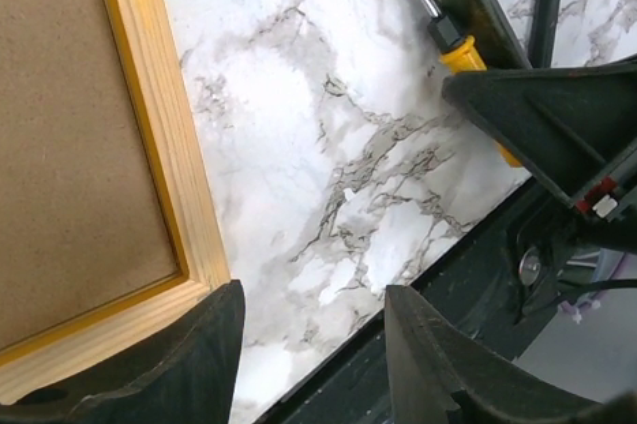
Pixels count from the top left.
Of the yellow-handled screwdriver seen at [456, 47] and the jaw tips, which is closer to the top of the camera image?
the yellow-handled screwdriver seen at [456, 47]
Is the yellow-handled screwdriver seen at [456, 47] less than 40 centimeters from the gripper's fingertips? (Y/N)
Y
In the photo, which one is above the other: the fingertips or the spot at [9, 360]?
the fingertips
